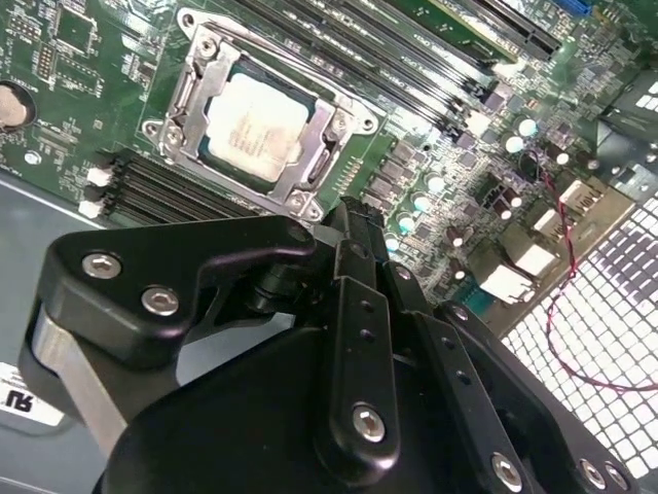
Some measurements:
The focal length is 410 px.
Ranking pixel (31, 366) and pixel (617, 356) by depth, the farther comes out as pixel (617, 356).
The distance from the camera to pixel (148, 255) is 7.7 centimeters.
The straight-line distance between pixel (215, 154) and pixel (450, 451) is 17.5 centimeters.
